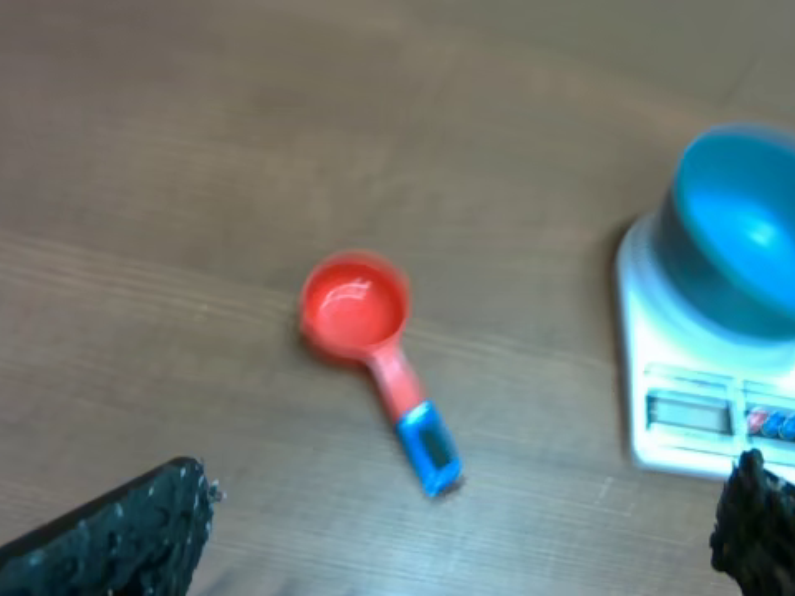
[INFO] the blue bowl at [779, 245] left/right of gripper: right
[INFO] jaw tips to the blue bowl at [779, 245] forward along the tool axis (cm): 33.1
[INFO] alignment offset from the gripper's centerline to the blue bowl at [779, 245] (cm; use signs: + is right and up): 24.2, -7.7
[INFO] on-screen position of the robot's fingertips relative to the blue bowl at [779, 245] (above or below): below
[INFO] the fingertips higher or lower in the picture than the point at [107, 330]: lower
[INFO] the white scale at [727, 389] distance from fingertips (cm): 32.6
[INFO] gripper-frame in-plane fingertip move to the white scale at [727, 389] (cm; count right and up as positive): 17.4, -14.6
